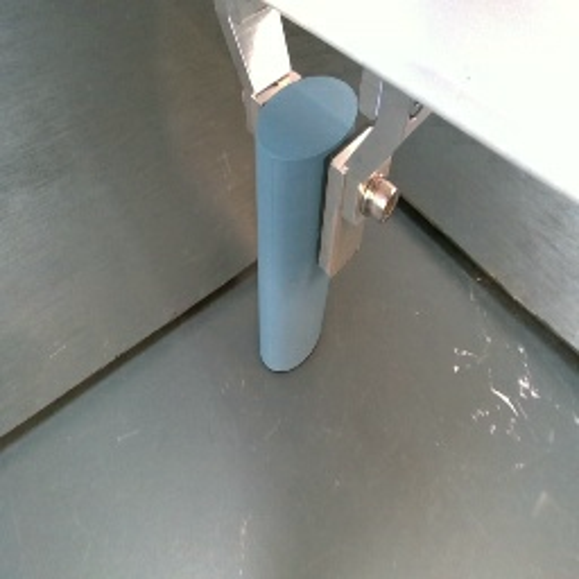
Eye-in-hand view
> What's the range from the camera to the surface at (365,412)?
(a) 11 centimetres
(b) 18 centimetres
(b) 18 centimetres
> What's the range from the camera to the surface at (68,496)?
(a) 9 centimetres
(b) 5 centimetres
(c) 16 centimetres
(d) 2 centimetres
(c) 16 centimetres
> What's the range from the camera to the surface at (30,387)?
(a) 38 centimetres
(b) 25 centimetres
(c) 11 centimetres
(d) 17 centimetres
(d) 17 centimetres
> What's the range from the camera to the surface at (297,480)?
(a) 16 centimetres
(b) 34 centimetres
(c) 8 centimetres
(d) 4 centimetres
(a) 16 centimetres
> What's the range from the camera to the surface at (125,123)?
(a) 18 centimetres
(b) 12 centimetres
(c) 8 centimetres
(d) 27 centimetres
(a) 18 centimetres
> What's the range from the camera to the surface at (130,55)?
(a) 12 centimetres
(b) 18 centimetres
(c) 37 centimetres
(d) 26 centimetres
(b) 18 centimetres
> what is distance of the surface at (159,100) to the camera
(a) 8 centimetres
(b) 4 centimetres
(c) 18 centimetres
(c) 18 centimetres
